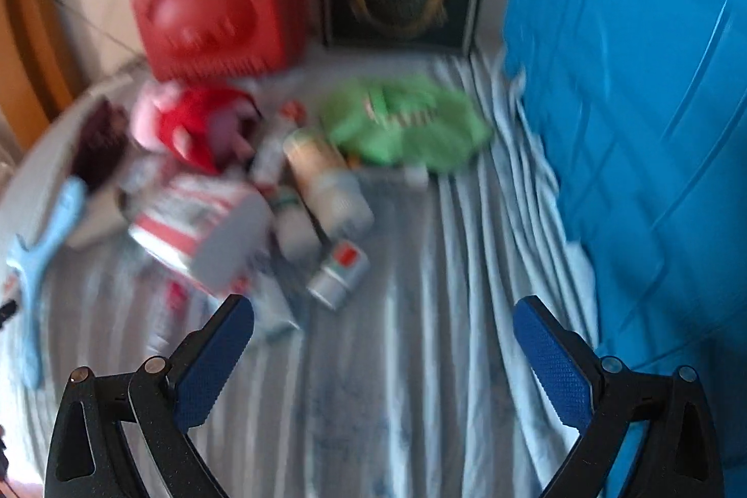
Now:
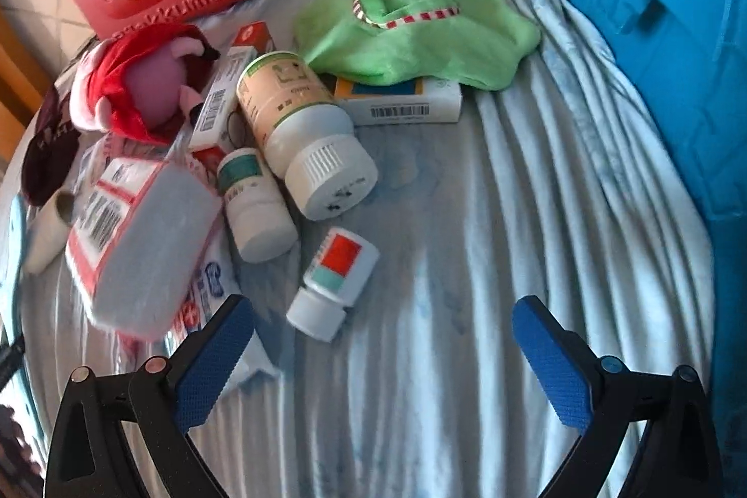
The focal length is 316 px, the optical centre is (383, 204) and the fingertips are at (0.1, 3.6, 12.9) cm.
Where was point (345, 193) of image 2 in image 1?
[353, 227]
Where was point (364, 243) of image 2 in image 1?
[361, 252]
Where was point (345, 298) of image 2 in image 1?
[348, 283]
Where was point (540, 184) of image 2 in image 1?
[470, 230]
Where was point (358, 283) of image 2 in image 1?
[355, 276]
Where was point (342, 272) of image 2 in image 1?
[347, 265]
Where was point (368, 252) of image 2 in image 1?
[363, 258]
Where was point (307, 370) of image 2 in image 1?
[316, 328]
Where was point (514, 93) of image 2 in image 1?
[463, 174]
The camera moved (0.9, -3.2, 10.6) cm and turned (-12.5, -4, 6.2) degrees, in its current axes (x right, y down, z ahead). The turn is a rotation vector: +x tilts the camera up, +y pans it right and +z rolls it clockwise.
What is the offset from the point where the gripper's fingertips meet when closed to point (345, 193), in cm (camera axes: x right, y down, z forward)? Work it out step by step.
In image 1: (353, 227)
Lens distortion: small
With the camera's turn undone = (353, 227) rotated by (12.5, 4, -6.2) degrees = (374, 160)
Disparity in y = 160 − 193 = -33 px
Pixels from centre = 160 − 204 = -44 px
Depth = (focal length × move down − pixels from centre × move ahead) / disparity = (316 × (-3.2) − (-44) × 10.6) / (-33) = (-1011.2 − (-466.4)) / (-33) = -544.8 / (-33) = 16.5 cm
Right of the camera = (x − centre x) × depth / focal length = (345 − 383) × 16.5 / 316 = -2.0 cm
Down from the camera = (y − centre y) × depth / focal length = (193 − 204) × 16.5 / 316 = -0.6 cm
From the fingertips = (right, down, depth) − fingertips = (-2.0, -0.6, 16.5) − (0.1, 3.6, 12.9) = (-2.1, -4.2, 3.6) cm
Between the fingers? no
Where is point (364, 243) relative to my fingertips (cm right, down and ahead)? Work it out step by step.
In image 1: (361, 252)
Lens distortion: small
With the camera's turn undone = (361, 252) rotated by (12.5, 4, -6.2) degrees = (385, 184)
Disparity in y = 184 − 243 = -59 px
Pixels from centre = 184 − 204 = -20 px
Depth = (focal length × move down − pixels from centre × move ahead) / disparity = (316 × (-3.2) − (-20) × 10.6) / (-59) = (-1011.2 − (-212)) / (-59) = -799.2 / (-59) = 13.5 cm
Right of the camera = (x − centre x) × depth / focal length = (364 − 383) × 13.5 / 316 = -0.8 cm
Down from the camera = (y − centre y) × depth / focal length = (243 − 204) × 13.5 / 316 = 1.7 cm
From the fingertips = (right, down, depth) − fingertips = (-0.8, 1.7, 13.5) − (0.1, 3.6, 12.9) = (-0.9, -1.9, 0.6) cm
Between the fingers? maybe
